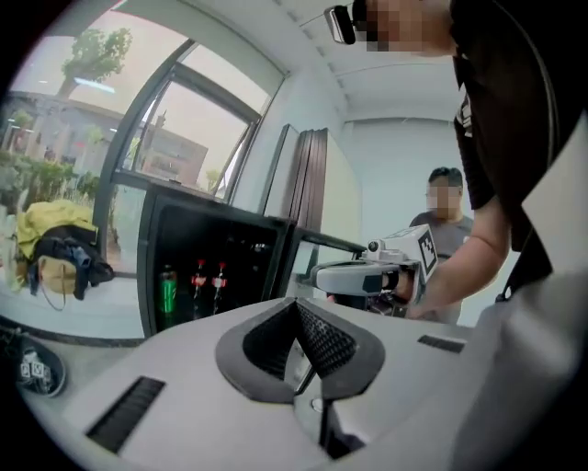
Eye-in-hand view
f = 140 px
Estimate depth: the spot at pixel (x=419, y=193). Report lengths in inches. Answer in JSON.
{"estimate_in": 43.7}
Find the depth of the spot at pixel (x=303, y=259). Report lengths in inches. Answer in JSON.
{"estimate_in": 18.3}
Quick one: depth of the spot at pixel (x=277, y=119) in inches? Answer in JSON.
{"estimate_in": 35.8}
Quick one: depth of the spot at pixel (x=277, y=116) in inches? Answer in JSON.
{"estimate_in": 36.0}
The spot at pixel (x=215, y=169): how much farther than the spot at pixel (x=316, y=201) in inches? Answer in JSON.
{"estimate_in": 11.3}
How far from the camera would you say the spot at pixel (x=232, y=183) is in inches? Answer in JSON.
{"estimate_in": 41.3}
